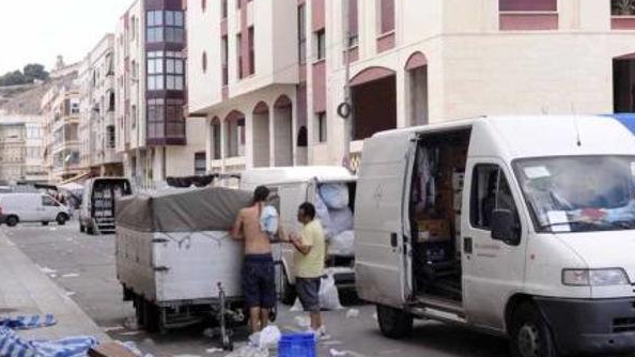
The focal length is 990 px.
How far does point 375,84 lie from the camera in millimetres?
33985

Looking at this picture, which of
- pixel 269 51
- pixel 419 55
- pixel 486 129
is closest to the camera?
pixel 486 129

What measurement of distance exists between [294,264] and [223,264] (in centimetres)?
107

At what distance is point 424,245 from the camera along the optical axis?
41.0 ft

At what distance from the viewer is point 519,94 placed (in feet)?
89.9

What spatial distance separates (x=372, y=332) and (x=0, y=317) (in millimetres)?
5132

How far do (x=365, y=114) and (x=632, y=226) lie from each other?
25.7m

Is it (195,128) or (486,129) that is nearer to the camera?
(486,129)

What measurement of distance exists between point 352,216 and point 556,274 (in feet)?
26.7

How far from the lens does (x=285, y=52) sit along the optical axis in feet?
130

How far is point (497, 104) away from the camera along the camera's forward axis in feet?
89.9

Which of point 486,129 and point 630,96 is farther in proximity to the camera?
point 630,96

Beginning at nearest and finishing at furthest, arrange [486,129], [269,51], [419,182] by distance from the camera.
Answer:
[486,129] < [419,182] < [269,51]

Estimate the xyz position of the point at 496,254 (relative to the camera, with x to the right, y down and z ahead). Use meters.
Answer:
(1.81, 0.77, 10.00)

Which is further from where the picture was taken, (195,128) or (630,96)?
(195,128)

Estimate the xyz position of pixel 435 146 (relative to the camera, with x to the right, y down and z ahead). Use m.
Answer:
(1.49, -0.40, 12.56)

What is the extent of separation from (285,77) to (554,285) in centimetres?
3084

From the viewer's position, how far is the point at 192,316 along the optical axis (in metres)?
12.6

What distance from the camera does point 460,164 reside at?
1254cm

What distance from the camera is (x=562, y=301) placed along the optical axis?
8964 mm

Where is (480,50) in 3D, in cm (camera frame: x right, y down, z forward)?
(448, -351, 2741)

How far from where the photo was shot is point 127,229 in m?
13.8

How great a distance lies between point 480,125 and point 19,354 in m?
5.53
